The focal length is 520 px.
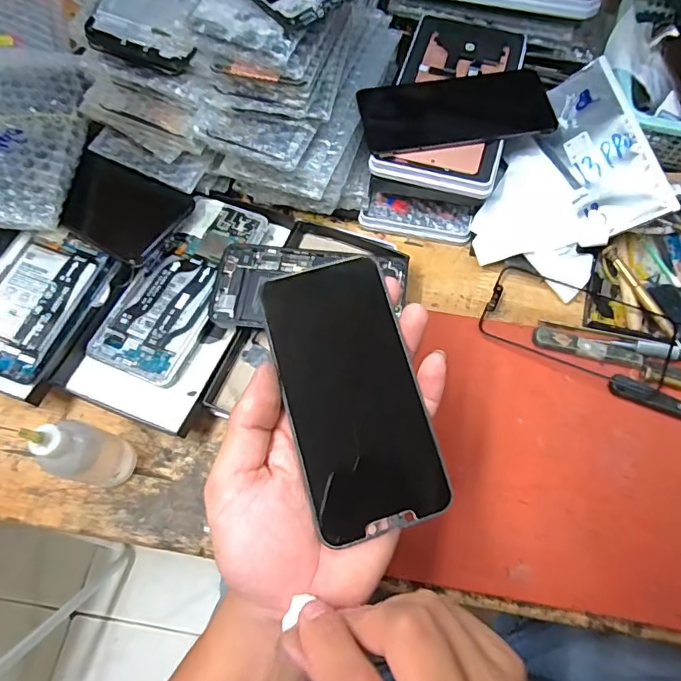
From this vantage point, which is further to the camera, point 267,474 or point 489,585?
point 489,585

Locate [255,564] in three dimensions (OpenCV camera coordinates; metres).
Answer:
(-0.037, 0.100, 0.238)

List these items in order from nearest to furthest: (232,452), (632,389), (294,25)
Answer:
(232,452), (294,25), (632,389)

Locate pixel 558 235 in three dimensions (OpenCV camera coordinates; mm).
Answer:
(181, -87, 410)

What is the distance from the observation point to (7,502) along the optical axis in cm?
40.2

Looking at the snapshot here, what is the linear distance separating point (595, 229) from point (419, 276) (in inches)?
5.86

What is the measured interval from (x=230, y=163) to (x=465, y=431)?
0.28 meters

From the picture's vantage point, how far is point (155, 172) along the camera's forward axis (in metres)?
0.43

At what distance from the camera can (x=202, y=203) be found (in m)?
0.45

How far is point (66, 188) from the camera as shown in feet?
1.39

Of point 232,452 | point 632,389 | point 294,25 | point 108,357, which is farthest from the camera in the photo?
point 108,357

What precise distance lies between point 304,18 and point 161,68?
0.12 metres

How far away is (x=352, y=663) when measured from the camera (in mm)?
201

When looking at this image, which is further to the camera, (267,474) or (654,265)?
(654,265)

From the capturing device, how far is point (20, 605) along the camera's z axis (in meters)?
1.03

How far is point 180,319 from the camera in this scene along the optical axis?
0.41 metres

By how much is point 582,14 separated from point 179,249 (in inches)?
15.40

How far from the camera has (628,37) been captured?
424mm

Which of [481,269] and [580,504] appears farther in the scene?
[481,269]

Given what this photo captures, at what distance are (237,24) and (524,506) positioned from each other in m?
0.38

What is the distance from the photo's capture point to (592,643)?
1.432ft

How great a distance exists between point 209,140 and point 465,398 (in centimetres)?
27.5

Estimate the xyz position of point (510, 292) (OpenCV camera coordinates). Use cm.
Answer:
(14.6, -4.1, 42.8)
